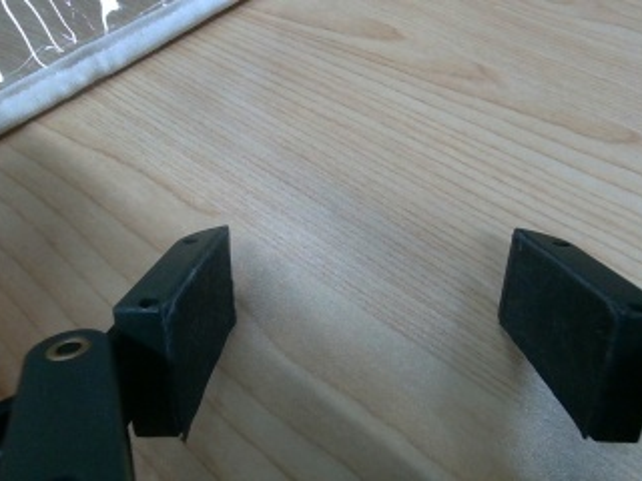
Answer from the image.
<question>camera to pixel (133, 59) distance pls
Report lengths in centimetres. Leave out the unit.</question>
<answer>15.2</answer>
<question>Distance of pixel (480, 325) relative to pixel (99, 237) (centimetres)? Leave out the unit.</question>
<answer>10.4</answer>
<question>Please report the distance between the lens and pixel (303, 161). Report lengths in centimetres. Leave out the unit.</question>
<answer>13.2</answer>
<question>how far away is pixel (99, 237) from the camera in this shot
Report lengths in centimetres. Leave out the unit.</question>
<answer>12.1</answer>
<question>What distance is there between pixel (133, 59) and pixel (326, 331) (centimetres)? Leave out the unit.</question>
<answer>11.8</answer>
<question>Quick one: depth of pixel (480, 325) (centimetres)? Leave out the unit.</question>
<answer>10.6</answer>
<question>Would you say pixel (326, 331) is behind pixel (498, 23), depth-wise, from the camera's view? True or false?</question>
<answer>False.</answer>
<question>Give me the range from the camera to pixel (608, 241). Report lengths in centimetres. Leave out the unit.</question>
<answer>11.6</answer>
